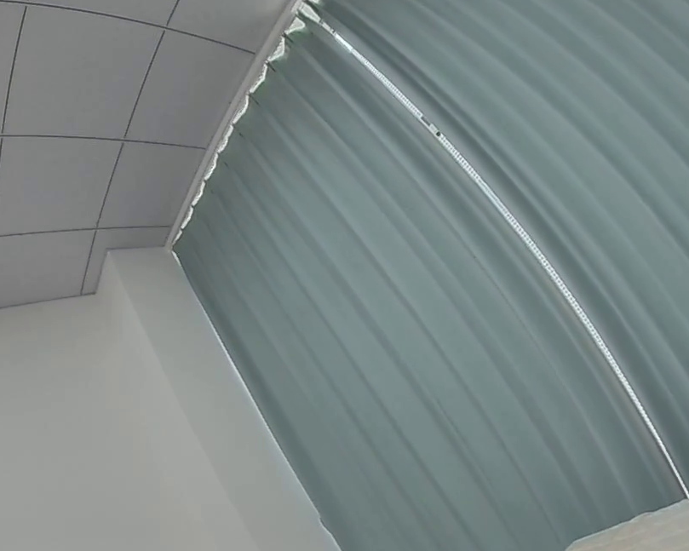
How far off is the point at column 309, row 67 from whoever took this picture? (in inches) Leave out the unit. 83.3
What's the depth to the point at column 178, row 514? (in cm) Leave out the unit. 206.2
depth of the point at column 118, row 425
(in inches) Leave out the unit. 88.6
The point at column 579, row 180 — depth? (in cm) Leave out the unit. 138.2
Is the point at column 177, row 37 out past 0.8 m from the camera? yes
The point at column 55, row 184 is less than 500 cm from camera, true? yes
